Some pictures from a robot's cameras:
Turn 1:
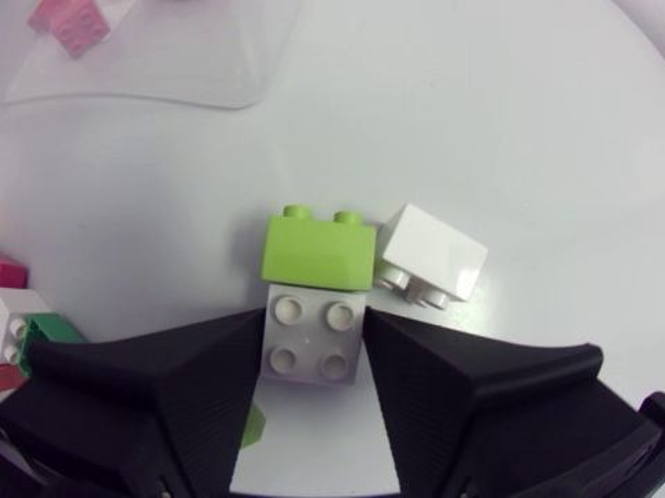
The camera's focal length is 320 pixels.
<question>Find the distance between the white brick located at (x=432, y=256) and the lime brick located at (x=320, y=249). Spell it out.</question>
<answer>Three centimetres</answer>
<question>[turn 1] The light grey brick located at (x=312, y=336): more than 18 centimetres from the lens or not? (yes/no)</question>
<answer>No</answer>
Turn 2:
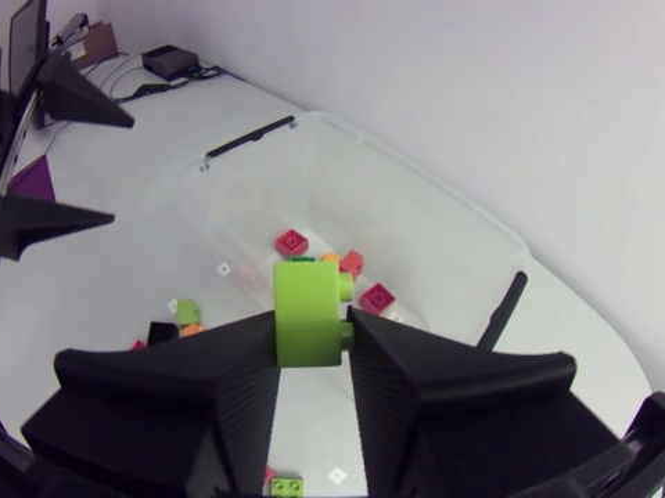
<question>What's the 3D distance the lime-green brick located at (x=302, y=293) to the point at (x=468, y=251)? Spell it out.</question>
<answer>Twenty-four centimetres</answer>
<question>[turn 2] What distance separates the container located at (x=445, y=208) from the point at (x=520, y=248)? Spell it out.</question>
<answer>Eight centimetres</answer>
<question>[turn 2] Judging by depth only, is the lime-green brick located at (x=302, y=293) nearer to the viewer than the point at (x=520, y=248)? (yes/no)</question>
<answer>Yes</answer>
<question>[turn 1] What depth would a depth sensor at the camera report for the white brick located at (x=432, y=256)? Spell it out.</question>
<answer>Nine centimetres</answer>
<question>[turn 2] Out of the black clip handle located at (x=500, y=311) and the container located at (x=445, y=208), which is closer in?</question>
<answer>The black clip handle</answer>
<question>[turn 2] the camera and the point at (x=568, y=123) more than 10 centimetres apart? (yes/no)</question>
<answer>Yes</answer>
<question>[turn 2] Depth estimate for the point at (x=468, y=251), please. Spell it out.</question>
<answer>Twenty-nine centimetres</answer>
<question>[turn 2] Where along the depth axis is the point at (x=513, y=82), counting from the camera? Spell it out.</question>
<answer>Thirty-five centimetres</answer>
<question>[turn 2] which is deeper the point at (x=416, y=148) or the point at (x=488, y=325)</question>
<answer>The point at (x=416, y=148)</answer>
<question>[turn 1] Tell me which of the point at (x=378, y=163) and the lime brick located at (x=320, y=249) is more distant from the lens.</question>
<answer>The point at (x=378, y=163)</answer>
